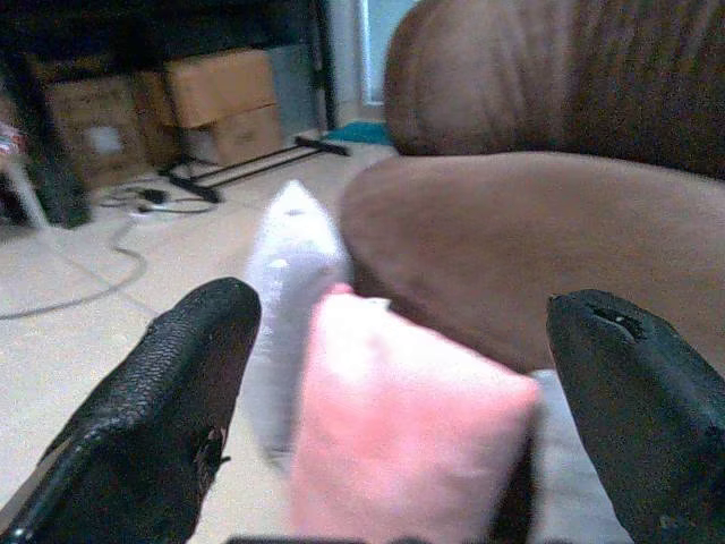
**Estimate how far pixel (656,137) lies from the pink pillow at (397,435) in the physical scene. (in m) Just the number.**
0.640

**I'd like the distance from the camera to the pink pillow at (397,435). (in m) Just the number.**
0.418

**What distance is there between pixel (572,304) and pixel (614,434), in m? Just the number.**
0.025

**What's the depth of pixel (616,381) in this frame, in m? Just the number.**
0.076

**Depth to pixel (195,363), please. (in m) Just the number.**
0.067

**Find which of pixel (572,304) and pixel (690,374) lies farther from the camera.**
pixel (572,304)

